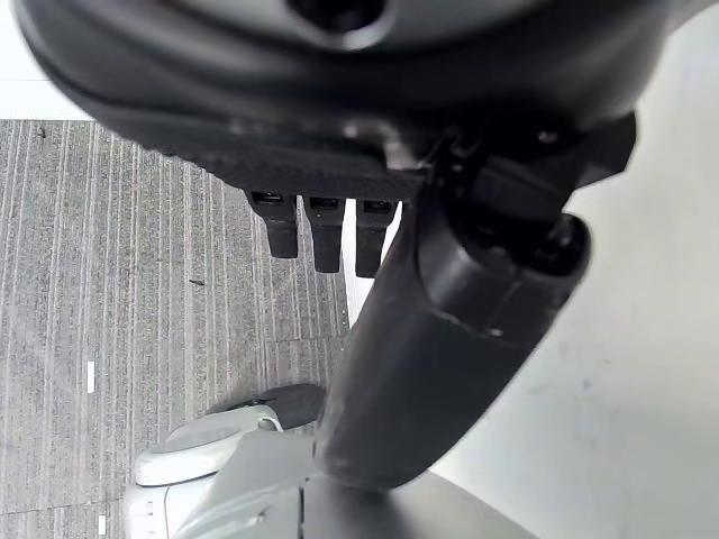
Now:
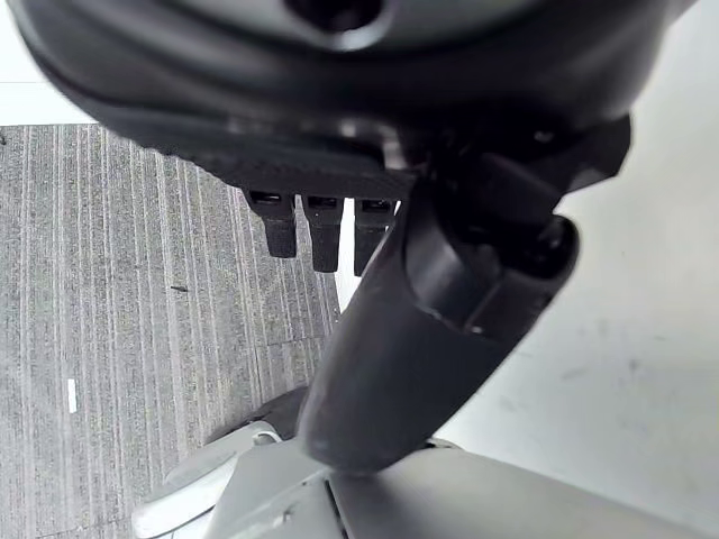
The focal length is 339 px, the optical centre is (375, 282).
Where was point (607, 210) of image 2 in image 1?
hidden
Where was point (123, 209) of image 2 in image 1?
[149, 204]
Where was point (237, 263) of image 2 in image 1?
[253, 261]
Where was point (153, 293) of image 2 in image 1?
[172, 285]
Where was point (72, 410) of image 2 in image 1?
[90, 390]
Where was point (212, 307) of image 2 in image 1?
[227, 302]
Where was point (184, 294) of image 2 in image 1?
[201, 288]
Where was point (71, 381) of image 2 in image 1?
[91, 363]
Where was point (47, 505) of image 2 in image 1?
[60, 479]
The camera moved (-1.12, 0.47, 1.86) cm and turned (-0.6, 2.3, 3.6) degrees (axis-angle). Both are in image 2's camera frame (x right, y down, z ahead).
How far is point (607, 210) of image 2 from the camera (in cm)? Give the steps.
Match in image 1: hidden, so can't triangulate
Depth ≈ 11.2 cm
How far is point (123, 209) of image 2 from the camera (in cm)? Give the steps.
Match in image 1: (149, 204)
Lens distortion: small
With the camera's turn undone = (149, 204) rotated by (0.6, -2.3, -3.6) degrees = (123, 213)
Disparity in y = 213 − 209 = 4 px, too small to triangulate
Depth ≈ 64.7 cm
